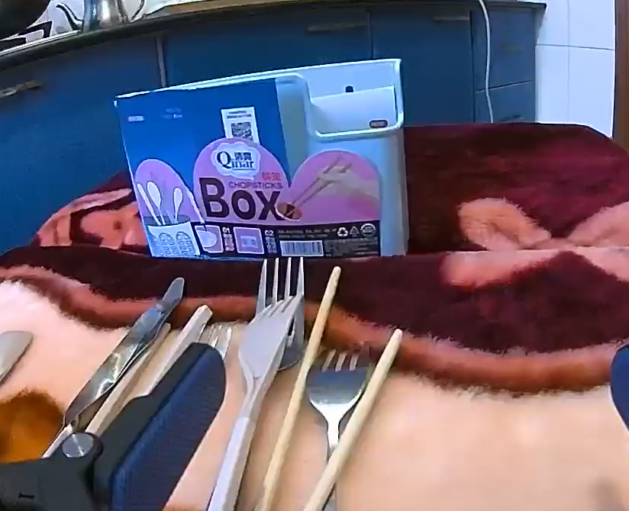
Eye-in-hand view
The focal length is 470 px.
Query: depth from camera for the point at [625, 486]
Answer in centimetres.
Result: around 10.9 centimetres
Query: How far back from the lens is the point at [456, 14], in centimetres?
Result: around 105.5 centimetres
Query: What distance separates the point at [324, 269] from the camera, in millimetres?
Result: around 268 millimetres
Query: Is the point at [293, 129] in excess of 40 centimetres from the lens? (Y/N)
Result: N
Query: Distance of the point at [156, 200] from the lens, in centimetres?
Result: around 30.2 centimetres
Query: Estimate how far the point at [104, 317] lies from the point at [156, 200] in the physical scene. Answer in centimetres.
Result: around 8.8 centimetres
